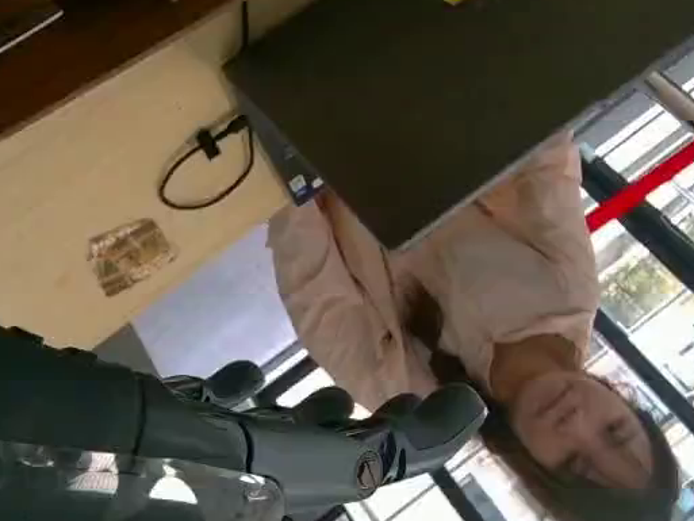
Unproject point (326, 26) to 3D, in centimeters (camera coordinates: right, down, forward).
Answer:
(-1.5, -17.4, 43.2)

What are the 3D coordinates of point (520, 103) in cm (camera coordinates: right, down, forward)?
(9.3, -8.4, 31.6)

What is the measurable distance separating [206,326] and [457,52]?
2.33 m

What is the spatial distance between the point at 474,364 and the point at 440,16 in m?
0.58

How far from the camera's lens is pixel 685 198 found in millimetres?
3812

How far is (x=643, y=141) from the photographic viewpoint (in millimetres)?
3846

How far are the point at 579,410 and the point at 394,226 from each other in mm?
569

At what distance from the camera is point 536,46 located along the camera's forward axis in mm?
340

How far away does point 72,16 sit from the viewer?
24.8 centimetres

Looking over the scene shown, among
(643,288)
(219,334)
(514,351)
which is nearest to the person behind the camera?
(514,351)

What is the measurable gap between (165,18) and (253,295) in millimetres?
2403

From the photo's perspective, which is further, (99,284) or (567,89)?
(99,284)

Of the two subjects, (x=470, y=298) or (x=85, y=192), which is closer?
(x=85, y=192)

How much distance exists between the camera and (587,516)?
0.72 meters

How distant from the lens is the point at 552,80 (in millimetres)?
320

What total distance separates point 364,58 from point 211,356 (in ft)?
8.54

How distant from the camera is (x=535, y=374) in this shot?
79.6 cm

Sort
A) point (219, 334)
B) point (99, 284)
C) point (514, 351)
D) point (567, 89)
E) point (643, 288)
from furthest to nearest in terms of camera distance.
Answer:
point (643, 288)
point (219, 334)
point (514, 351)
point (99, 284)
point (567, 89)

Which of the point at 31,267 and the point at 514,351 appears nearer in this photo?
the point at 31,267

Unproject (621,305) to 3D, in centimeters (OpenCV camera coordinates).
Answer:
(165.6, 26.9, 359.4)

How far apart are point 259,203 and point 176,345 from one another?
78.84 inches

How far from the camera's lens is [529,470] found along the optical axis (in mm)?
770

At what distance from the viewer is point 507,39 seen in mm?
352
